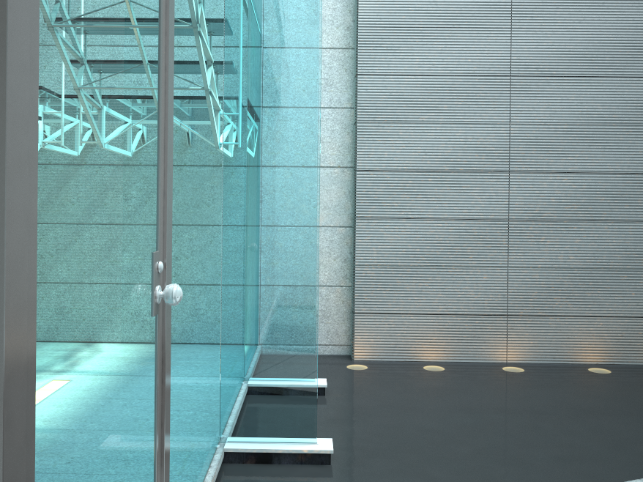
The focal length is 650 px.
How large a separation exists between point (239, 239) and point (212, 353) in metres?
0.45

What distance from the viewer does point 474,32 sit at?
4190mm

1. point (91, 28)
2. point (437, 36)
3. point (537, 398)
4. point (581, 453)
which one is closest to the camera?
point (91, 28)

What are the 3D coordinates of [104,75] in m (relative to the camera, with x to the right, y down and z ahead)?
(-0.36, -0.28, 1.06)

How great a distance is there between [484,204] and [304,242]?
2077 millimetres

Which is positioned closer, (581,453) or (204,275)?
(204,275)

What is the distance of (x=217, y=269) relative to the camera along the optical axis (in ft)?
7.94

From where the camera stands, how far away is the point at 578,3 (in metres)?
4.20

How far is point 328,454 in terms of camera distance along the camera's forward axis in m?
2.50

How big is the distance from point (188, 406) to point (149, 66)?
0.99 meters

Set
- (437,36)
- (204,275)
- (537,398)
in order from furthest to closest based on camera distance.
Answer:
(437,36), (537,398), (204,275)

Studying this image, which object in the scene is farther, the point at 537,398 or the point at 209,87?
the point at 537,398

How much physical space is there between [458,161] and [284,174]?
203cm

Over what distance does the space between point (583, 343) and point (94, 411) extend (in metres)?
3.85

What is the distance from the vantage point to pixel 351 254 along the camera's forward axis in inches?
174

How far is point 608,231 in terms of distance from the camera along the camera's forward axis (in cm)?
427

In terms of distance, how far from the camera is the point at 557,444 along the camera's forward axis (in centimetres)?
279

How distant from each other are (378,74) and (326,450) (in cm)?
258

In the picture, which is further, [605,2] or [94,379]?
[605,2]

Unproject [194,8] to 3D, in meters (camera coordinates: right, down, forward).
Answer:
(-0.37, -0.67, 1.85)

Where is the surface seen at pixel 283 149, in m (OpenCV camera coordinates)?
(-0.15, -0.35, 2.50)

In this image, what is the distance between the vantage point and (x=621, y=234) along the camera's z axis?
4270 mm

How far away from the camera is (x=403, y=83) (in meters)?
4.20
